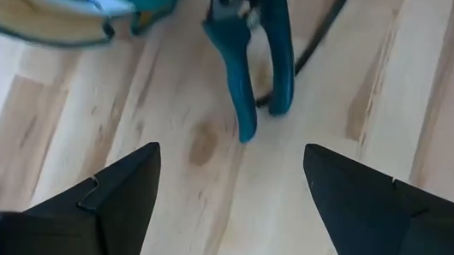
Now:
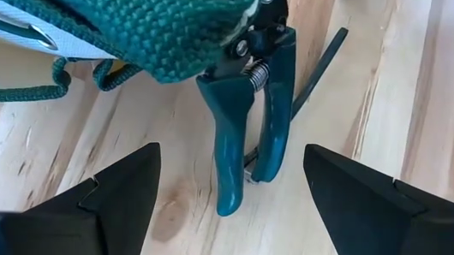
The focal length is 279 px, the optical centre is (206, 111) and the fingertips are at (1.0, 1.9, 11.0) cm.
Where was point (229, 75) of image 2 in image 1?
[225, 17]
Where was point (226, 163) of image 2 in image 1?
[239, 99]
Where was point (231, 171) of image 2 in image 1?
[245, 106]
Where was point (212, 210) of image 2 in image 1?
[237, 140]
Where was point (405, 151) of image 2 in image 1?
[432, 89]
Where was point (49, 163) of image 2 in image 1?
[110, 105]
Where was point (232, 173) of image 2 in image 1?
[245, 108]
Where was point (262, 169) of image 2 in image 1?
[277, 104]
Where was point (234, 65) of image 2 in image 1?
[230, 9]
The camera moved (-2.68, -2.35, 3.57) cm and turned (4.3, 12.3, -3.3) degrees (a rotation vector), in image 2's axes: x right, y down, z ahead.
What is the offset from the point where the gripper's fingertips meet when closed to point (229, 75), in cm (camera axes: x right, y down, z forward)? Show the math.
In image 1: (225, 17)
Lens distortion: small
Without the rotation = (225, 17) rotated by (-4.3, -12.3, 3.3) degrees = (170, 39)
Shift in x = 170 - 229 = -59 px
Pixels from centre = 170 - 206 = -36 px
Depth = (focal length * move right - pixels from centre * move ahead) / shift = (279 * (-2.68) - (-36) * 3.57) / (-59) = (-747.72 - (-128.52)) / (-59) = -619.2 / (-59) = 10.5 cm
Right of the camera = (x - centre x) * depth / focal length = (229 - 206) * 10.5 / 279 = 0.9 cm
Down from the camera = (y - centre y) * depth / focal length = (75 - 111) * 10.5 / 279 = -1.4 cm
Offset = (right, down, depth) - fingertips = (0.9, -1.4, 10.5) - (1.0, 1.9, 11.0) = (-0.1, -3.3, -0.5) cm
Would the fingertips close on that exact spot? no
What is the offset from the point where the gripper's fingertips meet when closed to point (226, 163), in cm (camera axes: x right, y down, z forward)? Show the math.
In image 1: (239, 99)
Lens distortion: small
Without the rotation = (239, 99) rotated by (-4.3, -12.3, 3.3) degrees = (179, 120)
Shift in x = 179 - 226 = -47 px
Pixels from centre = 179 - 206 = -27 px
Depth = (focal length * move right - pixels from centre * move ahead) / shift = (279 * (-2.68) - (-27) * 3.57) / (-47) = (-747.72 - (-96.39)) / (-47) = -651.33 / (-47) = 13.9 cm
Right of the camera = (x - centre x) * depth / focal length = (226 - 206) * 13.9 / 279 = 1.0 cm
Down from the camera = (y - centre y) * depth / focal length = (163 - 111) * 13.9 / 279 = 2.6 cm
Offset = (right, down, depth) - fingertips = (1.0, 2.6, 13.9) - (1.0, 1.9, 11.0) = (0.0, 0.7, 2.9) cm
Would the fingertips close on that exact spot? no
